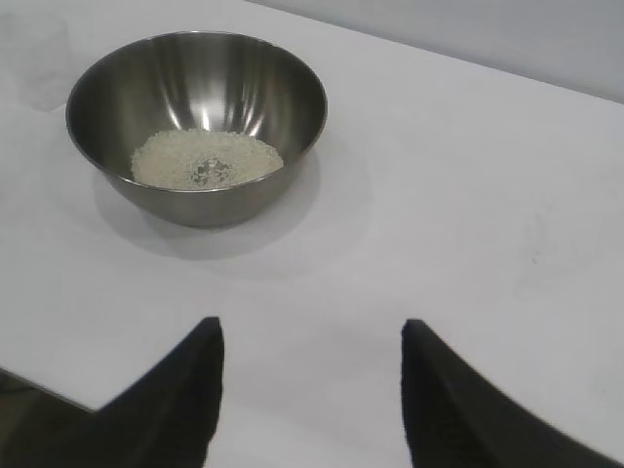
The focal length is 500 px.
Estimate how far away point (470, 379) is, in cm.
9.2
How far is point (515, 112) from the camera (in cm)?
58.5
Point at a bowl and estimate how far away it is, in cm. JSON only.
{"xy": [215, 82], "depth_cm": 50.6}
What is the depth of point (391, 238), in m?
0.446
